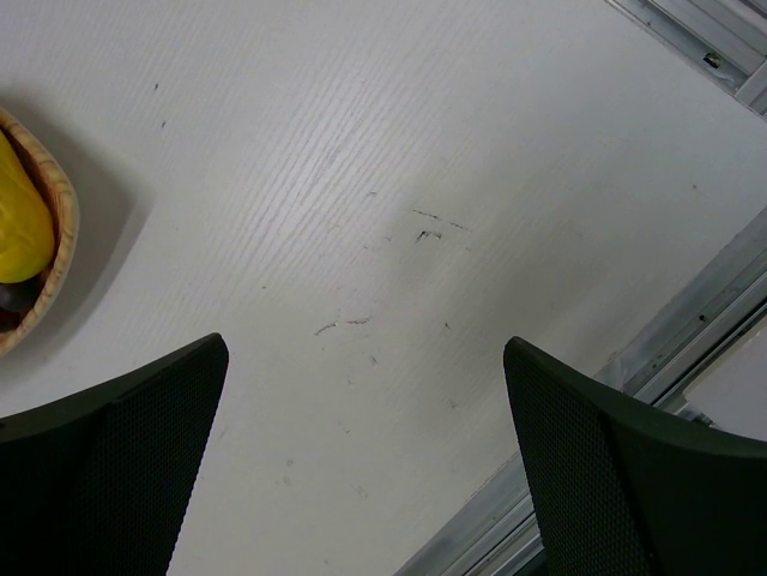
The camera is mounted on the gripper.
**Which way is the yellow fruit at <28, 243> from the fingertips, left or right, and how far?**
Left: 7.9 in.

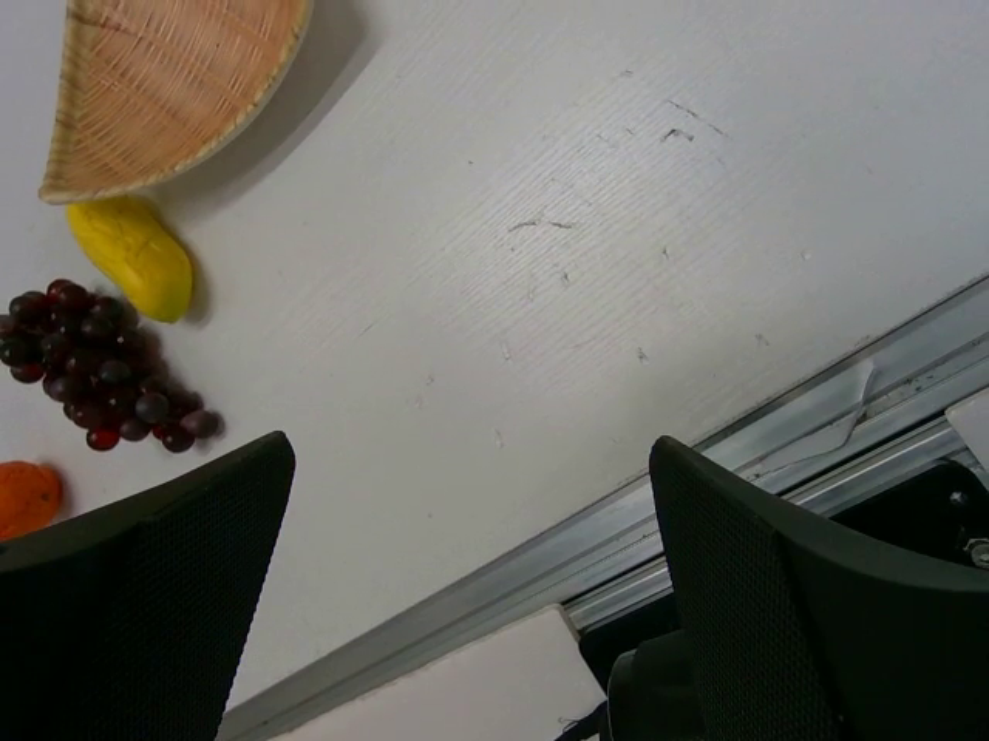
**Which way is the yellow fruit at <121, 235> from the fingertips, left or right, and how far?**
Left: 9.5 in.

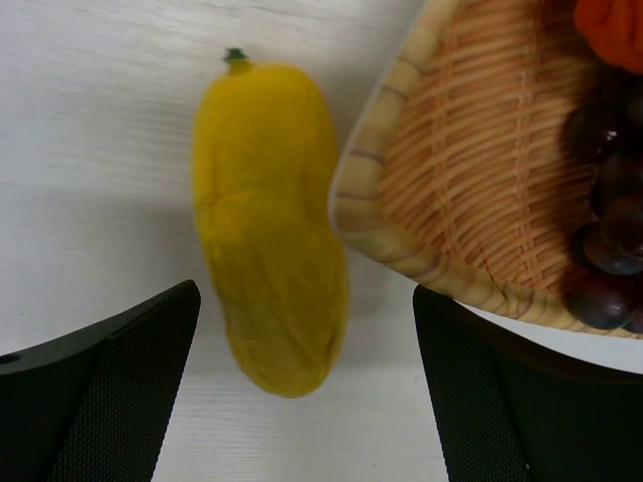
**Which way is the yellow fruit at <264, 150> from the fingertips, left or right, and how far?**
Left: 0.3 in.

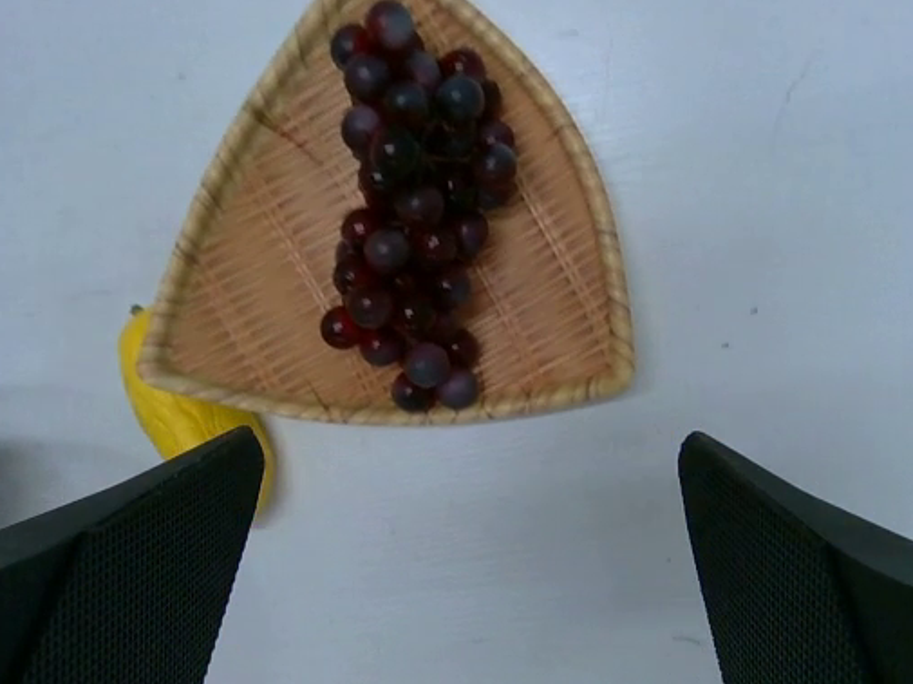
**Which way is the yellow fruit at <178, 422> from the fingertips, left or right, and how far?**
Left: 5.9 in.

